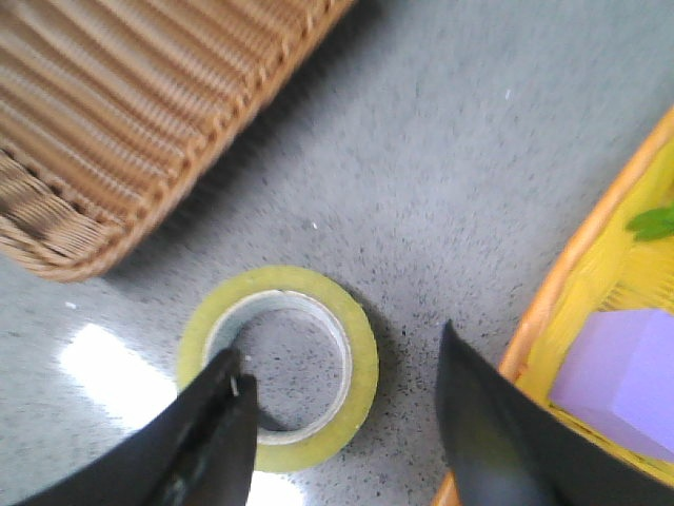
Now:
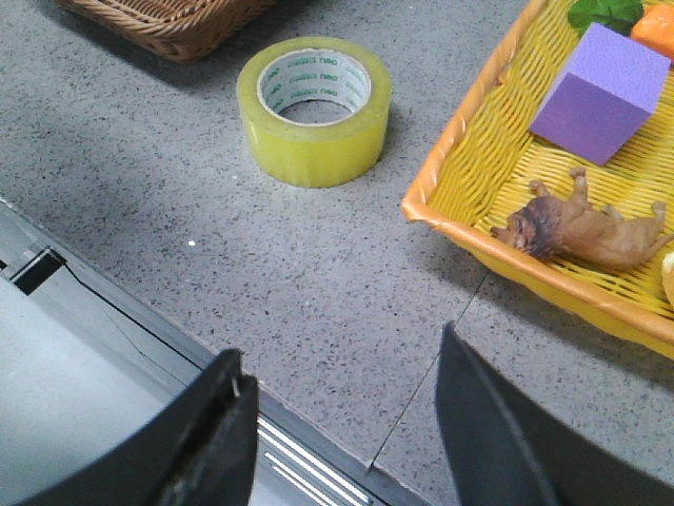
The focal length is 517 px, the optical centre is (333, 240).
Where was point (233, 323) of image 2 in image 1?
out of view
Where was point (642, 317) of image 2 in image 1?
out of view
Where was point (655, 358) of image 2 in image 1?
out of view
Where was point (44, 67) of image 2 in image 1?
out of view
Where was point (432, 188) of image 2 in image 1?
out of view
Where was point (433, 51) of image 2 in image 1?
[442, 221]
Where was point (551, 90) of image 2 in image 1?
[585, 374]
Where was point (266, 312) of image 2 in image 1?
out of view
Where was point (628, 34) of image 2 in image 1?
out of view
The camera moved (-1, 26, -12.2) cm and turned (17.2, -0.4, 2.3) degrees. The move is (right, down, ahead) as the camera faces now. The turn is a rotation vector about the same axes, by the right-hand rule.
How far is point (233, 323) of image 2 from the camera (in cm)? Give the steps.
Same point in image 1: out of view, so can't triangulate
Depth ≈ 32.2 cm
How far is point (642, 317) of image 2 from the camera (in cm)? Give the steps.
Same point in image 1: out of view, so can't triangulate
Depth ≈ 25.1 cm
